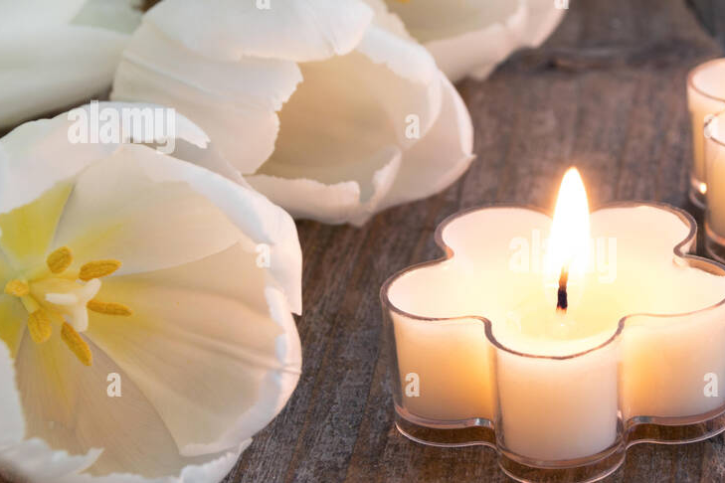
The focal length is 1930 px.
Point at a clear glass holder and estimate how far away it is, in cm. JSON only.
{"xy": [587, 365], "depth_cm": 30.0}
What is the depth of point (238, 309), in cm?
31.2
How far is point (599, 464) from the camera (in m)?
0.311
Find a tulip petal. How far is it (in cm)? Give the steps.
Position in the image: (204, 347)
Opposite edges: (115, 274), (273, 413)
Span in the image = sqrt((273 - 115)^2 + (413 - 274)^2) = 210 px
True span: about 3.4 cm
Distance = focal length * true span / span in the image = 1930 * 3.4 / 210 = 31.2 cm
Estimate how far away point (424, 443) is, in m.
0.321
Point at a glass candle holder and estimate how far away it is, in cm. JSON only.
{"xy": [574, 373], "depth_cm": 30.0}
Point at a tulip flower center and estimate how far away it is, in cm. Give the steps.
Position in the image: (64, 299)
Opposite edges: (6, 292), (131, 310)
Span in the image = sqrt((131 - 6)^2 + (310 - 292)^2) = 126 px
True span: about 2.1 cm
Distance = focal length * true span / span in the image = 1930 * 2.1 / 126 = 32.2 cm
